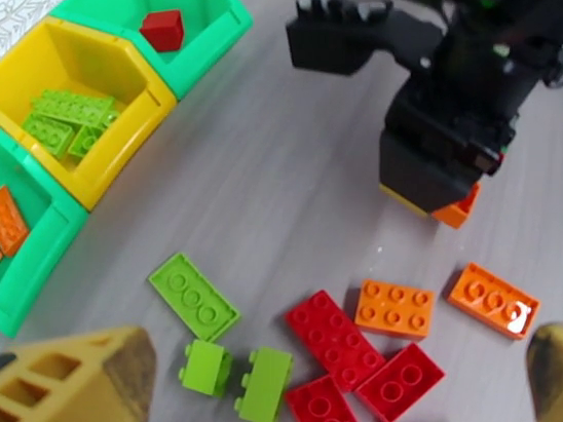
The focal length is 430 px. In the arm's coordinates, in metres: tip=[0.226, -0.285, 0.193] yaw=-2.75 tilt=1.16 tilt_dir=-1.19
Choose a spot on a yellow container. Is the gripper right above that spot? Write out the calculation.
Yellow container: at (62, 55)
Where the gripper would land: (326, 409)
Error right in the image ≈ -0.278 m
Error up in the image ≈ 0.291 m
Image right, in the arm's axes = (cos(yaw), sin(yaw)) = (cos(-2.75), sin(-2.75)) = (-0.924, -0.382)
Image up, in the arm's axes = (-sin(yaw), cos(yaw)) = (0.382, -0.924)
Move = error right × image right + error up × image up = -0.278 × (-0.924, -0.382) + 0.291 × (0.382, -0.924) = (0.368, -0.163) m
New position = tip + move = (0.226, -0.285) + (0.368, -0.163) = (0.594, -0.448) m
Distance to move = √(0.368² + (-0.163)²) = 0.402 m
Lined up (within 0.02 m)? 0.402 ≥ 0.02, so no
